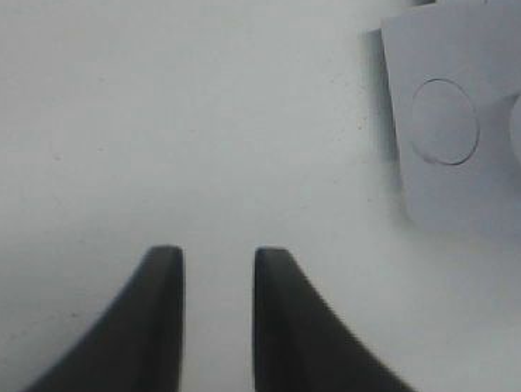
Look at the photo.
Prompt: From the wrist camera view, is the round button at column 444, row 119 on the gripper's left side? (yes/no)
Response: no

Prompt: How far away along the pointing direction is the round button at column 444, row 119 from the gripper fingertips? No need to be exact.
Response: 16 cm

